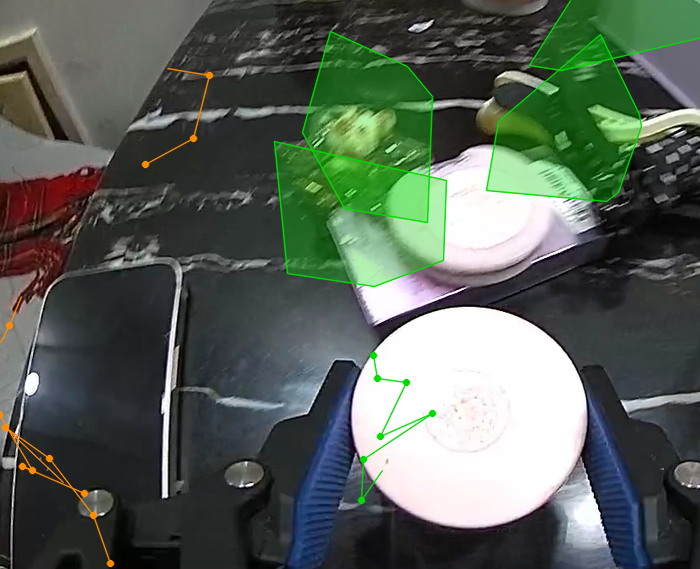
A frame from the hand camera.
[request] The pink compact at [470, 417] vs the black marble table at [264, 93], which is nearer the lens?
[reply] the pink compact
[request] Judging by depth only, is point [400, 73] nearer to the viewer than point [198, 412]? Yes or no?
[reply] no
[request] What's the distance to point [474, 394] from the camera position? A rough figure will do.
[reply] 4 inches
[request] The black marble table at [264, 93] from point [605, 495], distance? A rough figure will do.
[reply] 10 inches
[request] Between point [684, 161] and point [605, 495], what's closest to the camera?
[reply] point [605, 495]
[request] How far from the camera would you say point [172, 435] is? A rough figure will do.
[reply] 6 inches
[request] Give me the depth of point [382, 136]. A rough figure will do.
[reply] 7 inches
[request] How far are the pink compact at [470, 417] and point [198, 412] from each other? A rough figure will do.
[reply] 4 inches
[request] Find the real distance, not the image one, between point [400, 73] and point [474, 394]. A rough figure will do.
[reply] 8 inches
